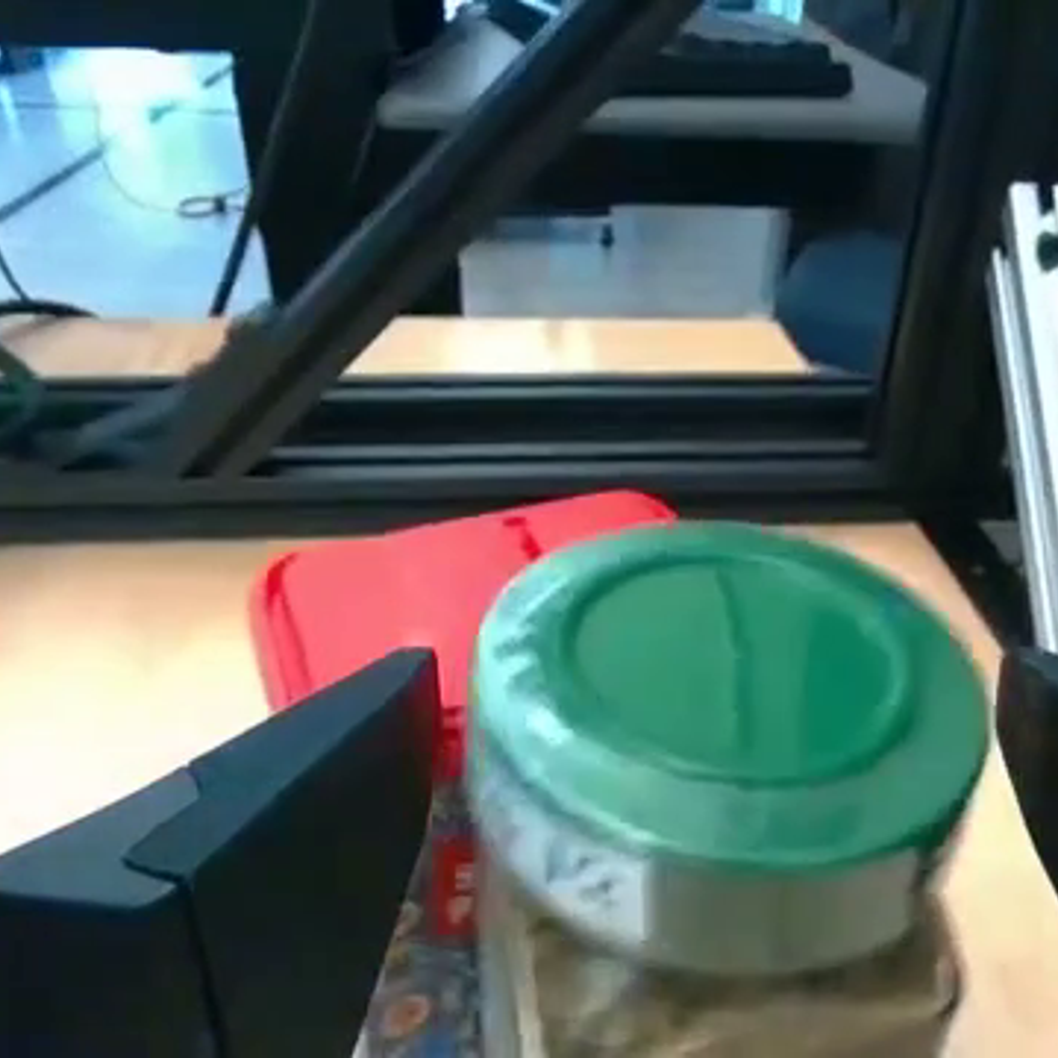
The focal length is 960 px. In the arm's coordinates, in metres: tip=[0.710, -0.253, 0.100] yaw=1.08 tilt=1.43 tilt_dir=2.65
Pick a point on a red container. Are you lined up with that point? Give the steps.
Red container: pixel (368, 589)
Spot straight below the gripper: (716, 703)
Offset right in the picture ≈ -0.045 m
Offset up in the picture ≈ 0.023 m
Picture right, in the arm's axes = (cos(yaw), sin(yaw)) = (cos(1.08), sin(1.08)) = (0.471, 0.882)
Picture up, in the arm's axes = (-sin(yaw), cos(yaw)) = (-0.882, 0.471)
Move = offset right · picture right + offset up · picture up = -0.045 · (0.471, 0.882) + 0.023 · (-0.882, 0.471) = (-0.041, -0.029) m
Target = tip + move = (0.710, -0.253) + (-0.041, -0.029) = (0.669, -0.282) m
Length of the move = √((-0.041)² + (-0.029)²) = 0.050 m
Lined up (within 0.02 m)? 0.050 ≥ 0.02, so no
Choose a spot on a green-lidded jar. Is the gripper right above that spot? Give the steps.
Green-lidded jar: pixel (721, 706)
Spot straight below the gripper: (716, 703)
Offset right in the picture ≈ -0.003 m
Offset up in the picture ≈ -0.024 m
Picture right, in the arm's axes = (cos(yaw), sin(yaw)) = (cos(1.08), sin(1.08)) = (0.471, 0.882)
Picture up, in the arm's axes = (-sin(yaw), cos(yaw)) = (-0.882, 0.471)
Move = offset right · picture right + offset up · picture up = -0.003 · (0.471, 0.882) + (-0.024) · (-0.882, 0.471) = (0.020, -0.014) m
Target = tip + move = (0.710, -0.253) + (0.020, -0.014) = (0.730, -0.267) m
Length of the move = √(0.020² + (-0.014)²) = 0.024 m
Lined up (within 0.02 m)? 0.024 ≥ 0.02, so no
